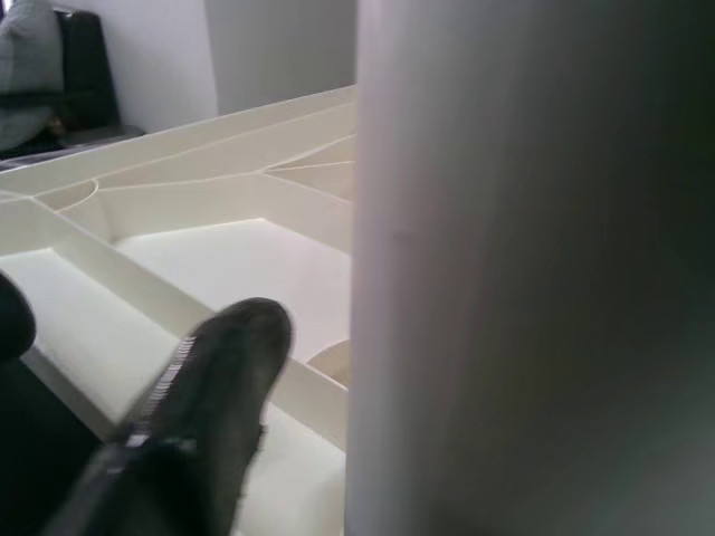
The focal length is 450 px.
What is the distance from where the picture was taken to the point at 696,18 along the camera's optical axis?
0.129ft

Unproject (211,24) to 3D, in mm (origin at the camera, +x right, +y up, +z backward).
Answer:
(-260, 428, -803)

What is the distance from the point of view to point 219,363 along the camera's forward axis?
0.226ft

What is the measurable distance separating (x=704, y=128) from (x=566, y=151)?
1.1cm

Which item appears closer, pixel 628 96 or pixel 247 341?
pixel 628 96

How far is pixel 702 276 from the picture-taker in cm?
4.6

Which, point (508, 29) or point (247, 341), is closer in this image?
point (508, 29)

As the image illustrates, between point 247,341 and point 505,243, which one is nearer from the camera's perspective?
point 505,243

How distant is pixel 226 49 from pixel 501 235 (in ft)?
2.974

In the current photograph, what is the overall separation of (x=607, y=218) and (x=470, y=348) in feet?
0.071

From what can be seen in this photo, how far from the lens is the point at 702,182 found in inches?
1.68

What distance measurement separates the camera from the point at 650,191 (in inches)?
1.75

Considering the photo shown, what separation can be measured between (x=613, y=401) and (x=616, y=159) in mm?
32

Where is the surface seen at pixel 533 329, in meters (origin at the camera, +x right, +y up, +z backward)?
(0.021, -0.008, -0.053)

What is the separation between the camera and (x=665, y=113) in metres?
0.041

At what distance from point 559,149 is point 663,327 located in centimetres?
2.4

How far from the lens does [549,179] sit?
0.152ft

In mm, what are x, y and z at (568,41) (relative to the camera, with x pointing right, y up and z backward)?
(19, 20, -41)

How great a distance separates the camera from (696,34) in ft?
0.129

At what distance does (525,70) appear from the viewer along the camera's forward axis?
0.043 metres

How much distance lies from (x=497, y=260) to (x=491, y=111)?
0.64 inches
